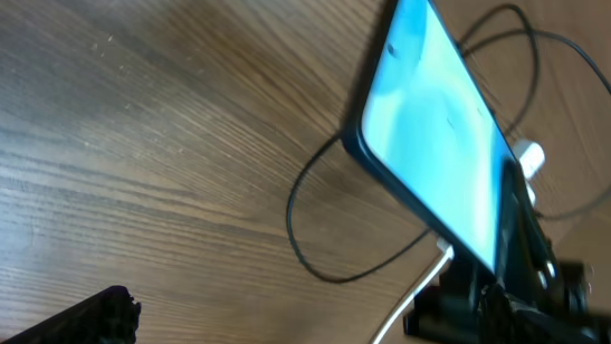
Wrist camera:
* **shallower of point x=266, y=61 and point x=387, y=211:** point x=266, y=61
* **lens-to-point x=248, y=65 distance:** 303 mm
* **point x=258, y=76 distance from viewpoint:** 312 mm
